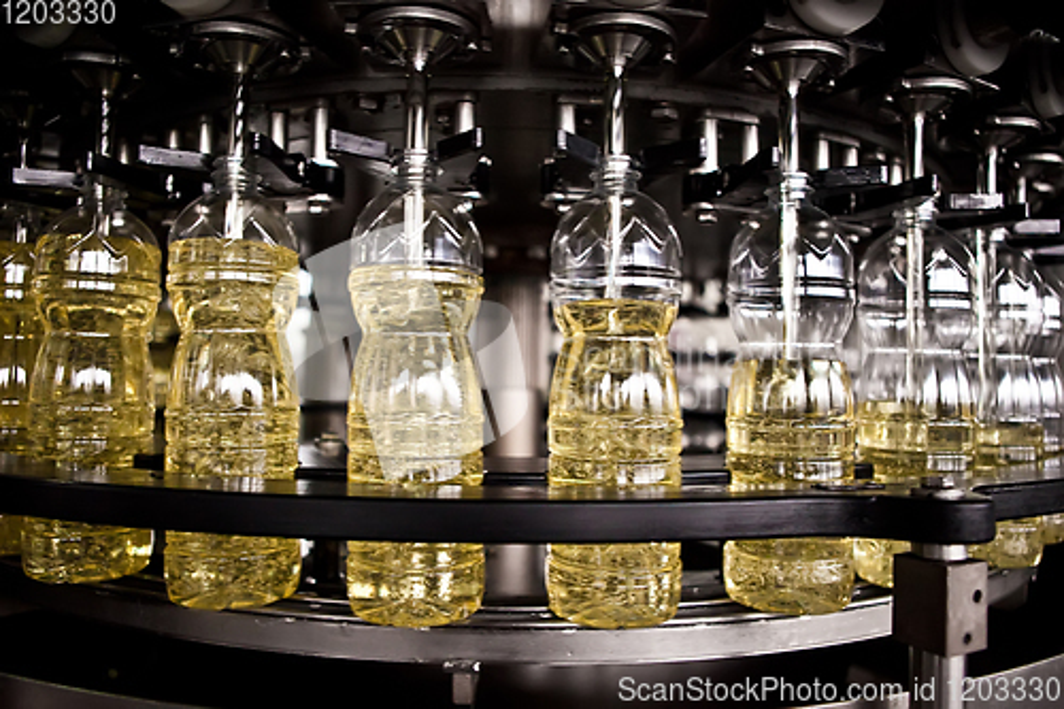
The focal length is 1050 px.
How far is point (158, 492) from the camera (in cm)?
57.2
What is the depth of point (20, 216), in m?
0.841
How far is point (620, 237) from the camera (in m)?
0.668
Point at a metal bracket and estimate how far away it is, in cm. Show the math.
Position in the image: (941, 605)
Endpoints: (896, 556), (982, 648)
Size in pixels = sqrt((982 - 896)^2 + (648 - 556)^2) = 126 px
Physical size: about 6.6 cm
Depth = focal length * physical size / size in pixels = 1050 * 6.6 / 126 = 55.0 cm
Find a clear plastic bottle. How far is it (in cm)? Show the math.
Position in the image: (416, 388)
Endpoints: (411, 622), (416, 150)
Size in pixels = sqrt((416 - 411)^2 + (622 - 150)^2) = 472 px
Physical size: about 28.7 cm
Depth = focal length * physical size / size in pixels = 1050 * 28.7 / 472 = 63.8 cm
